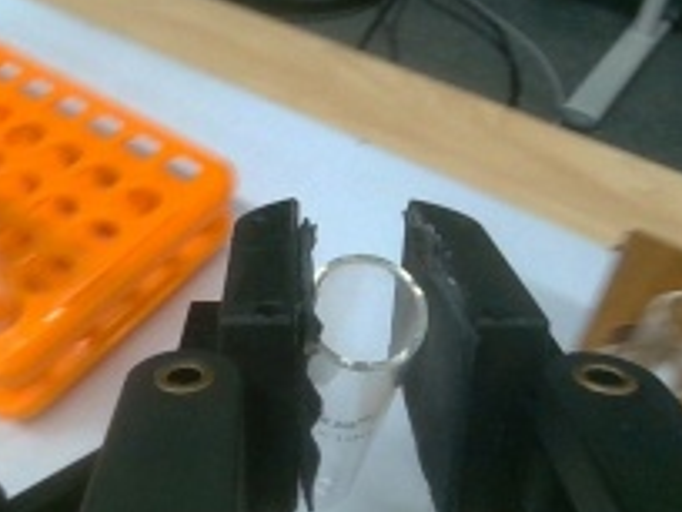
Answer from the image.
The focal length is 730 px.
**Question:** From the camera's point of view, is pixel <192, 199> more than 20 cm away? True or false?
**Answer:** true

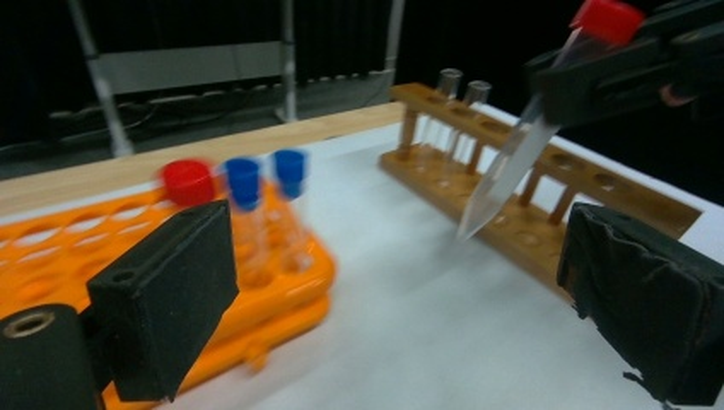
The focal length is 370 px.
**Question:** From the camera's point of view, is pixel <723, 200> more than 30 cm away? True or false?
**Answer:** true

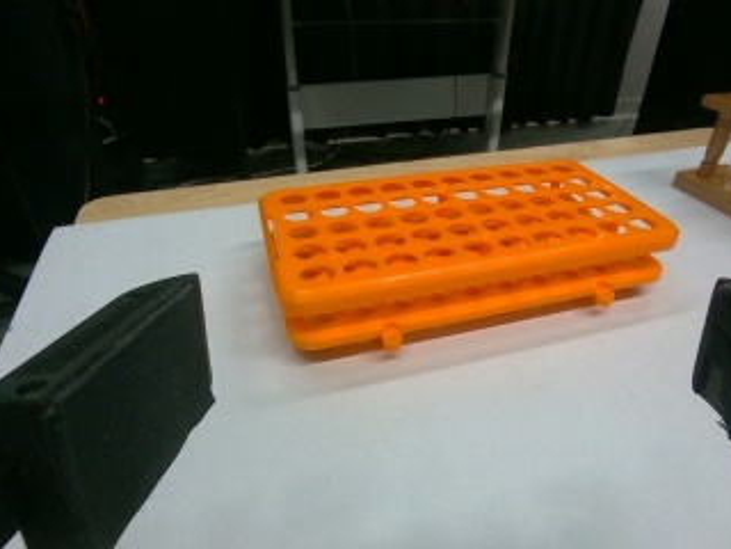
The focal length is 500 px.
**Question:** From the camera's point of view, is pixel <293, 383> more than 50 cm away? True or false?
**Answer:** false

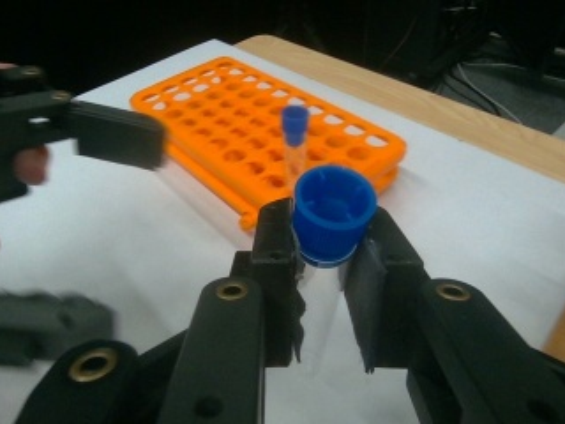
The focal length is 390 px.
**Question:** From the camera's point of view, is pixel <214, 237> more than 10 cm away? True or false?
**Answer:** true

